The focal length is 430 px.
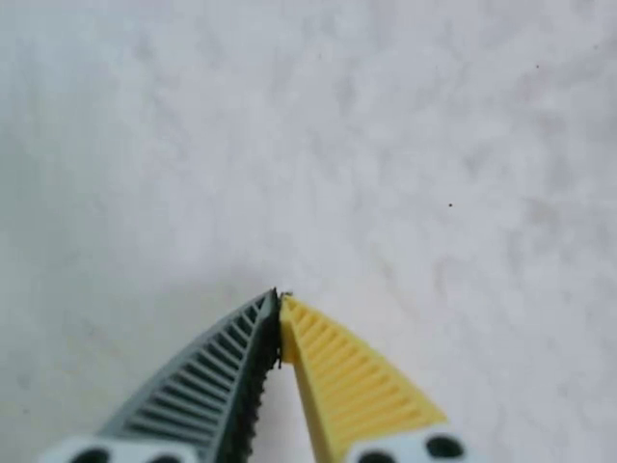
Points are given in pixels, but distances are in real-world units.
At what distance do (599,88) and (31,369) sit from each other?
0.204m

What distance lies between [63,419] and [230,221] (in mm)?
81

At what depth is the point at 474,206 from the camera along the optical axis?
0.454 feet

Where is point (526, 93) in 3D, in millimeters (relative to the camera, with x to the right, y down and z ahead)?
(71, -46, 143)

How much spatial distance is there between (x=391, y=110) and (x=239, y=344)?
9.0 cm

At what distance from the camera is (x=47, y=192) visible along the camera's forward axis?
0.482 ft

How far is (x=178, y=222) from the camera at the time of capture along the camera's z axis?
0.469 ft

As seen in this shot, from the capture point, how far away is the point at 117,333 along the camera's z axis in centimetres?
13.9

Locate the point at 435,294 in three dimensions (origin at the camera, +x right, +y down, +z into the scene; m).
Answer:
(0.039, 0.019, 0.135)

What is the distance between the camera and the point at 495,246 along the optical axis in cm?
13.6

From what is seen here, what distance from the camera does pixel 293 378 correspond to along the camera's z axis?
134 mm

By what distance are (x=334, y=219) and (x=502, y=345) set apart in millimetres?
64

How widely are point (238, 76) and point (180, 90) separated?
0.020 meters

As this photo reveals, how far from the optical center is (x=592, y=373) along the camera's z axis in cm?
12.9

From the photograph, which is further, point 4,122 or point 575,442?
point 4,122

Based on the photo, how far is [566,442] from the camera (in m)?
0.127

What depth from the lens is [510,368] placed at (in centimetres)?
13.1

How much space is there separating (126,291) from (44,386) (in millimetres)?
39

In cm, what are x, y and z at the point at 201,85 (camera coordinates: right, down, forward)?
(-3.7, -5.0, 14.9)
